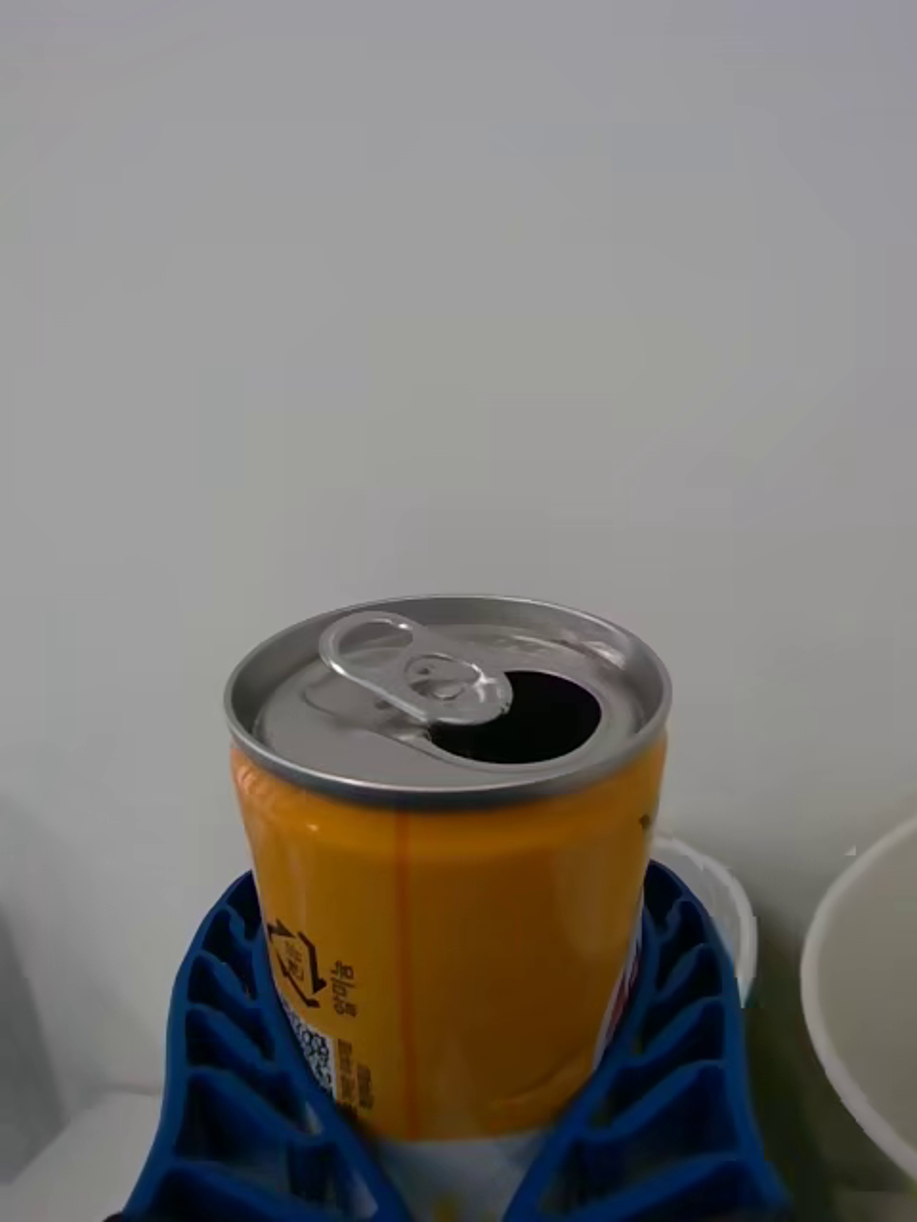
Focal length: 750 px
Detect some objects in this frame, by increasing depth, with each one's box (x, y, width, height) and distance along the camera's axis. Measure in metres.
- white plastic cup: [800, 817, 117, 363], 0.277 m
- white plastic cup: [653, 834, 104, 172], 0.333 m

